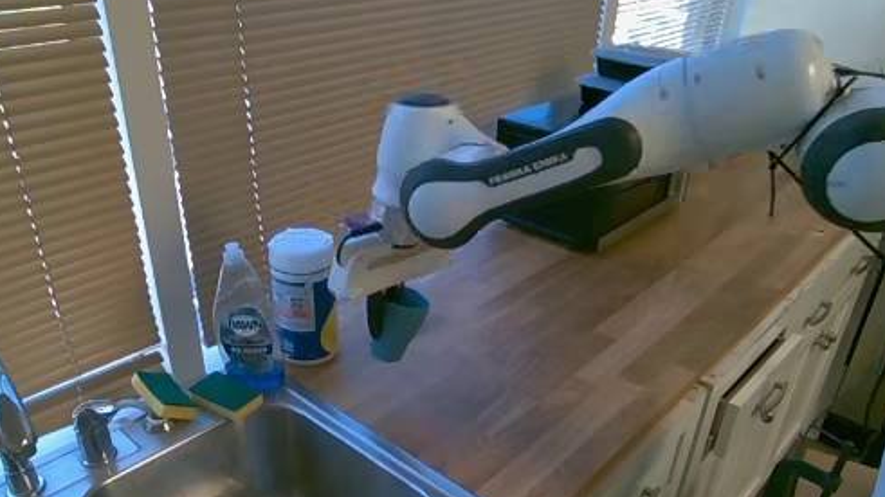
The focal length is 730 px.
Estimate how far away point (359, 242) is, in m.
0.922
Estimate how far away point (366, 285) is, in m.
0.954
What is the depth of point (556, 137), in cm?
72.7
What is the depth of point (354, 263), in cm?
91.4
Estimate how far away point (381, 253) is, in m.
0.940
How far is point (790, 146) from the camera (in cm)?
69.1
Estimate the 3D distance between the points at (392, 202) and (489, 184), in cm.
17.8
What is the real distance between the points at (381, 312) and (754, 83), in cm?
53.0
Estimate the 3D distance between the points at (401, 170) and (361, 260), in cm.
12.3
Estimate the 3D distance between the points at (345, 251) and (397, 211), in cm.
8.2
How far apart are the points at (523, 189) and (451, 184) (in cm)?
7.6
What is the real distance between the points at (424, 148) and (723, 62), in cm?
32.5
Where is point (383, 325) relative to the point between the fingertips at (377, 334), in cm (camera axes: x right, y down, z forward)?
0.7, -1.3, -2.2
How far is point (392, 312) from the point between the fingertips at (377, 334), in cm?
4.3
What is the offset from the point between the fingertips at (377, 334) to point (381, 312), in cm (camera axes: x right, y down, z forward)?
0.4, -3.1, -4.1
